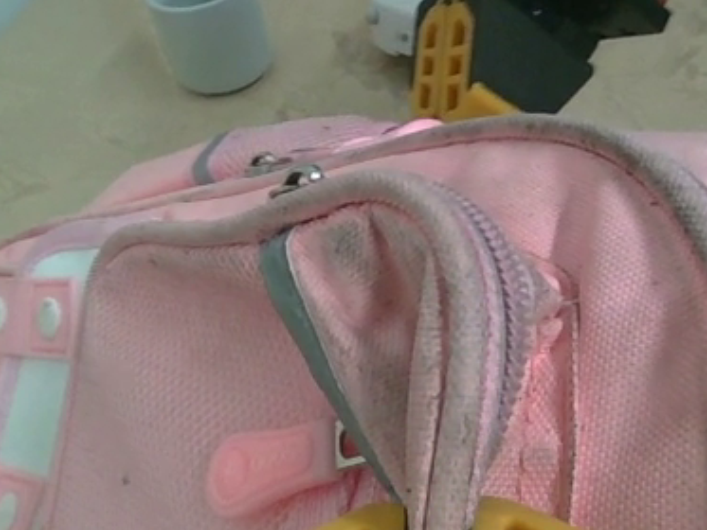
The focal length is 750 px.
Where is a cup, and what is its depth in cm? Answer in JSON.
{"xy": [207, 19], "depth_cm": 50.5}
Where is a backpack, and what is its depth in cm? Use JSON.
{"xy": [624, 383], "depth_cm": 12.2}
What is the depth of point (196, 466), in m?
0.152
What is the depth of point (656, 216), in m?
0.129
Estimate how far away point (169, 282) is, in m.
0.162
